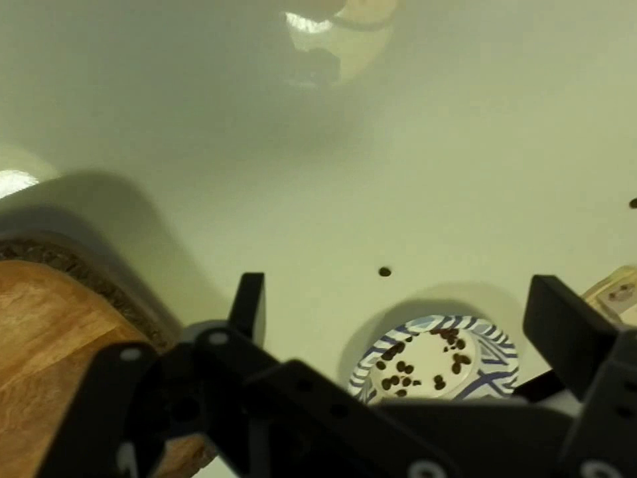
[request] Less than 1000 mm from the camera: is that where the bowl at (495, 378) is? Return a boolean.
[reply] true
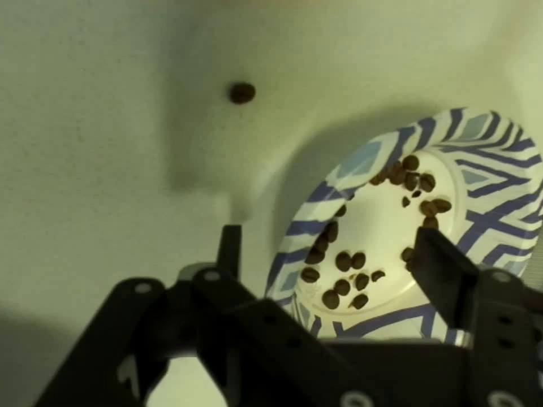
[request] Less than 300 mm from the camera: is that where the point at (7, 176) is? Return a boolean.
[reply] true
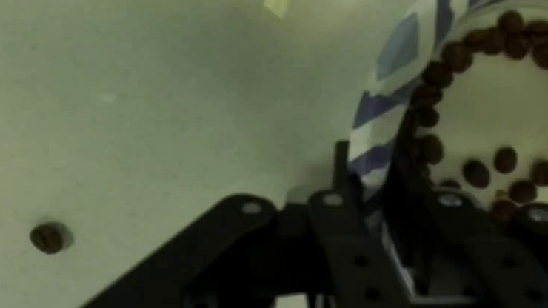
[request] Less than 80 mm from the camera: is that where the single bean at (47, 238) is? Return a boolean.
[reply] false
